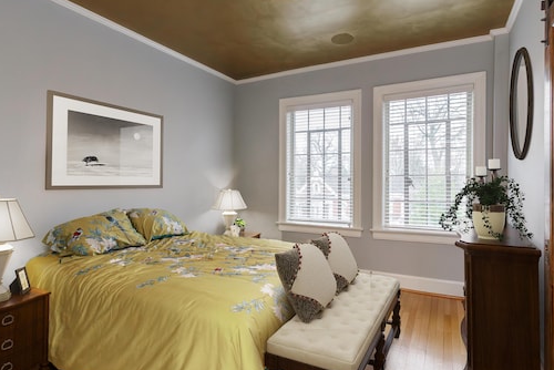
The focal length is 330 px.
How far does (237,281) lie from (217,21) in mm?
2486

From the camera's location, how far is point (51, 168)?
2.81 metres

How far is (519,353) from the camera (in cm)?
190

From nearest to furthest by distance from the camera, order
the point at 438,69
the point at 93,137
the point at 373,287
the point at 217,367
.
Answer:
the point at 217,367 → the point at 373,287 → the point at 93,137 → the point at 438,69

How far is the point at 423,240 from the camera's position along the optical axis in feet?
12.6

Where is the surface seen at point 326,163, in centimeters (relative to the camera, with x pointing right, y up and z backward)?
(67, 30, -448)

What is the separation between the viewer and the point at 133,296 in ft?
6.47

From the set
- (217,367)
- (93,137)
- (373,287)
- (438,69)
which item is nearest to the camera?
(217,367)

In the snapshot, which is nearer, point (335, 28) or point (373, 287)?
point (373, 287)

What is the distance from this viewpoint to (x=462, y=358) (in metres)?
2.49

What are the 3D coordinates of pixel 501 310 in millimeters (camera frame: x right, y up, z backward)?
(1285, -716, -1926)

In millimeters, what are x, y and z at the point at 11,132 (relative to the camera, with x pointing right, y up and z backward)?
(-2039, 408, -2558)

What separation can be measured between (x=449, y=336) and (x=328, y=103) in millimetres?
2929

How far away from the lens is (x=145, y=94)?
11.9 feet

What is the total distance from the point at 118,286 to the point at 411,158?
3.32m

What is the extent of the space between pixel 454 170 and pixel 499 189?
1.71m

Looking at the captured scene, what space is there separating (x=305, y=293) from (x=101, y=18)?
312 centimetres

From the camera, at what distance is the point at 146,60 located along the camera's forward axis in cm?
364

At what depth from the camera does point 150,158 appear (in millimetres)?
3685

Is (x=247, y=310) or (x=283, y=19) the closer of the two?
(x=247, y=310)

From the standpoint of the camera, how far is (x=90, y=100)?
3.08 m

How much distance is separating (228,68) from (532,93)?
11.3 ft
